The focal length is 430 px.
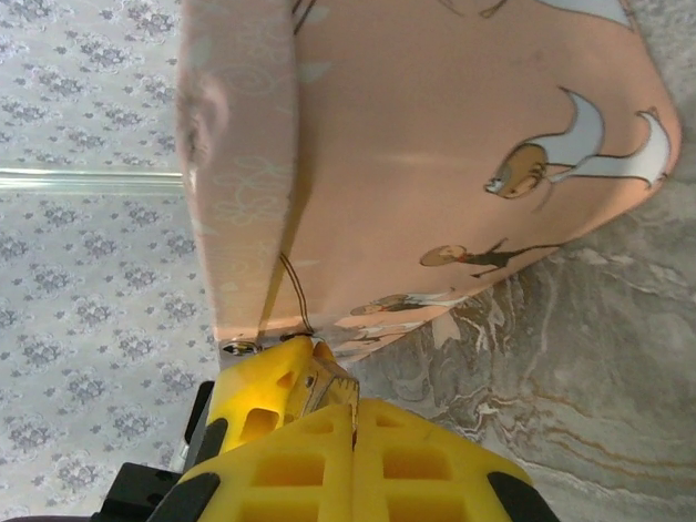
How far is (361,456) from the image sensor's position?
6.9 centimetres

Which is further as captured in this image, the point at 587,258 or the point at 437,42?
the point at 587,258

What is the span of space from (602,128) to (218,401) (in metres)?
0.121

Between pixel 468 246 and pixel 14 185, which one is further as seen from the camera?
pixel 14 185

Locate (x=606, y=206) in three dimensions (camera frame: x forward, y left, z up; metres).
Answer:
(0.087, -0.053, 0.011)

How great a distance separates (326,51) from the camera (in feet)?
0.204

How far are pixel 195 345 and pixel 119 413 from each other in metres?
0.143

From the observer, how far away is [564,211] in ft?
0.288

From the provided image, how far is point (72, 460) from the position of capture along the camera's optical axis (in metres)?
0.596

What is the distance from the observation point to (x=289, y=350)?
13.9 cm

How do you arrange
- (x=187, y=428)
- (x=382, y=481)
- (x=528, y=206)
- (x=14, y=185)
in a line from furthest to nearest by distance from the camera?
(x=14, y=185) → (x=187, y=428) → (x=528, y=206) → (x=382, y=481)

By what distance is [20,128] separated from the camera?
2.120ft

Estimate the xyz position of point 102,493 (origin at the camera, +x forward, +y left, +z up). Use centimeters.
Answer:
(58.9, 33.8, -32.1)

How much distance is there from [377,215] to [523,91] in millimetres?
32

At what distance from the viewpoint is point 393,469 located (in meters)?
0.072

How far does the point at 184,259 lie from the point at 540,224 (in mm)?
734

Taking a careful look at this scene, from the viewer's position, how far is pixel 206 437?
0.123m

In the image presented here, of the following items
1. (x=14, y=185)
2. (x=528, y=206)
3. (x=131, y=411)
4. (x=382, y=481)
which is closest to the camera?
(x=382, y=481)

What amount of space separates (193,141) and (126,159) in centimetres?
79.1

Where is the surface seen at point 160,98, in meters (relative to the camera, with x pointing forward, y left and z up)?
(0.627, 0.273, 0.237)

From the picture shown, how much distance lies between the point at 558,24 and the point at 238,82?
5.6cm

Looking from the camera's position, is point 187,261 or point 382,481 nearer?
point 382,481

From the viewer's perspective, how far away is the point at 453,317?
0.160 metres
